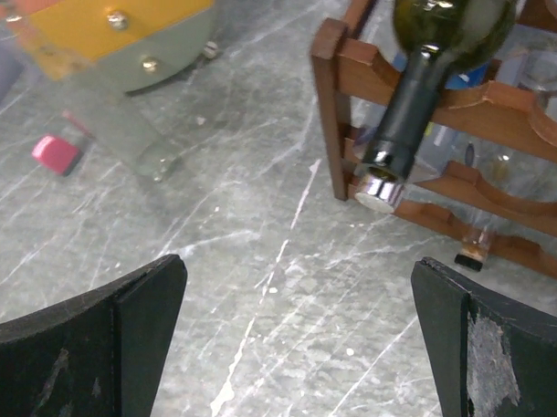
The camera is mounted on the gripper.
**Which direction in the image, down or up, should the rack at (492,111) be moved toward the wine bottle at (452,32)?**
up

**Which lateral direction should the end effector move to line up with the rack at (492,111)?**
right

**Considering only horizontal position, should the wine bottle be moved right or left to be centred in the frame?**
left

